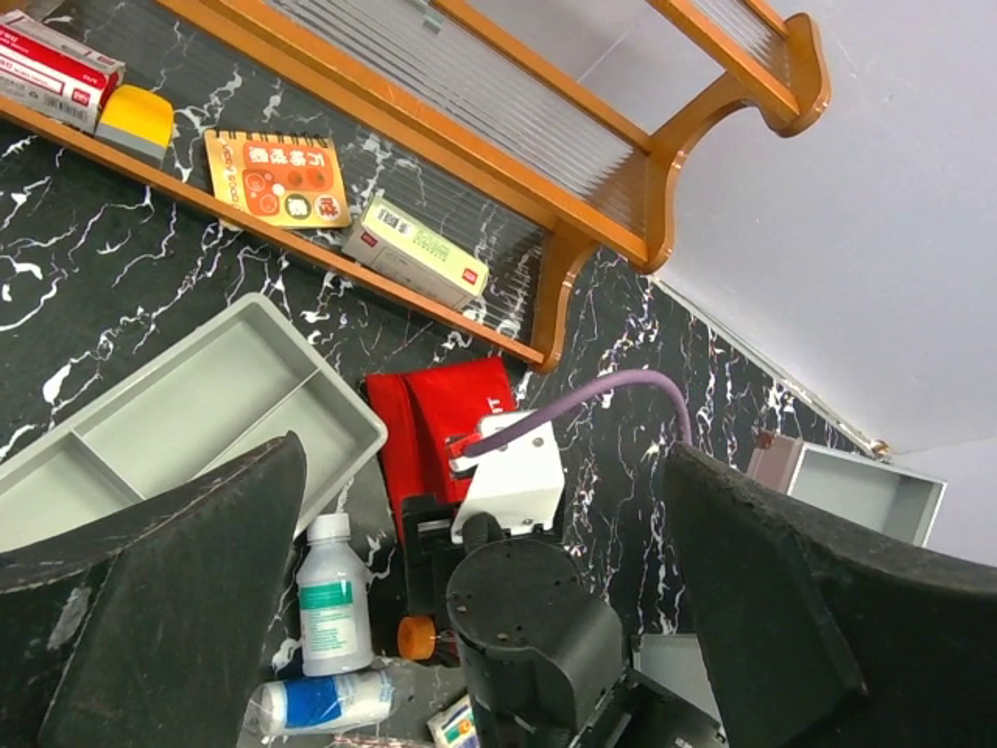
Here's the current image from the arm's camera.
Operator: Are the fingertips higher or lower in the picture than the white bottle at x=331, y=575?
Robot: The fingertips are higher in the picture.
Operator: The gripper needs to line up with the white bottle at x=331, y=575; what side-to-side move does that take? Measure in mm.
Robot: To line the gripper up with the white bottle at x=331, y=575, it needs to move 99 millimeters left.
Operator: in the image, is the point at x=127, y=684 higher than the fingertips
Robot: No.
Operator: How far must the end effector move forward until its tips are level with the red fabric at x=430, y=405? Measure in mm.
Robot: Along the tool axis, the red fabric at x=430, y=405 sits beyond the tool tip by 215 millimeters.
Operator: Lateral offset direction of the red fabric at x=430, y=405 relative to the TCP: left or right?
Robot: To grasp the red fabric at x=430, y=405, the jaws have to slide left.
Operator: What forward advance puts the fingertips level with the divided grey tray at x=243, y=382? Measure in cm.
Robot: The gripper's remaining advance to be level with the divided grey tray at x=243, y=382 is 19.7 centimeters.
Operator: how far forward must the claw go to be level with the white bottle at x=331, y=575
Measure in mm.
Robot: The gripper's remaining advance to be level with the white bottle at x=331, y=575 is 73 millimeters.
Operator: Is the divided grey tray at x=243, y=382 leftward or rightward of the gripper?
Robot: The divided grey tray at x=243, y=382 is positioned to the gripper's left.
